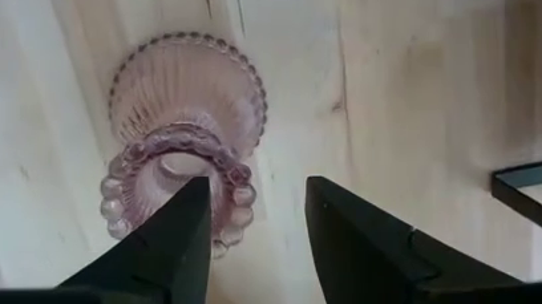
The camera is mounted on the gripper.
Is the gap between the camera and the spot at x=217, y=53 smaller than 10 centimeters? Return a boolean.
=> False
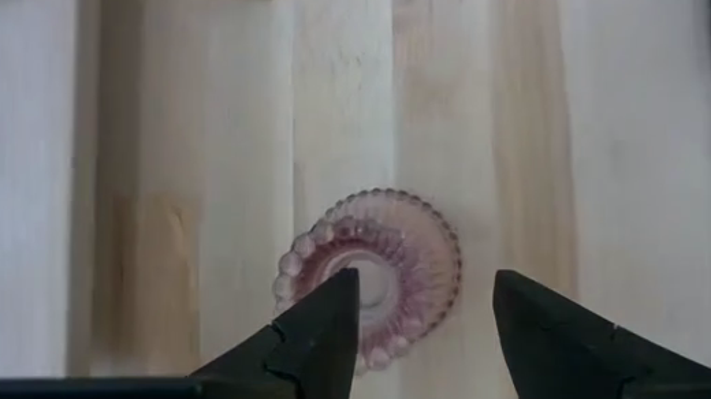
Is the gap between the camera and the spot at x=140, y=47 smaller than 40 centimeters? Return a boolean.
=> True
